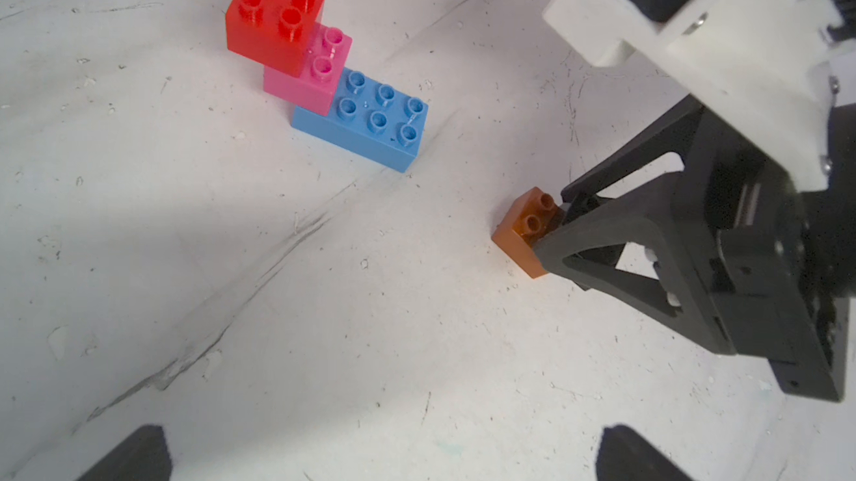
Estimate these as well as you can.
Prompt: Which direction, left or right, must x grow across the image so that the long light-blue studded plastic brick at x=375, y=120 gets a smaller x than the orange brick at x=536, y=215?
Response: right

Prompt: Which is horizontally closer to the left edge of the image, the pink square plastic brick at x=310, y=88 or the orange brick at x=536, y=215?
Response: the pink square plastic brick

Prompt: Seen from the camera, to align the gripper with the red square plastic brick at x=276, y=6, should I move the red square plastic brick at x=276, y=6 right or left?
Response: right

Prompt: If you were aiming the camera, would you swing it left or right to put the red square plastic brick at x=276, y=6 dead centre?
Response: left

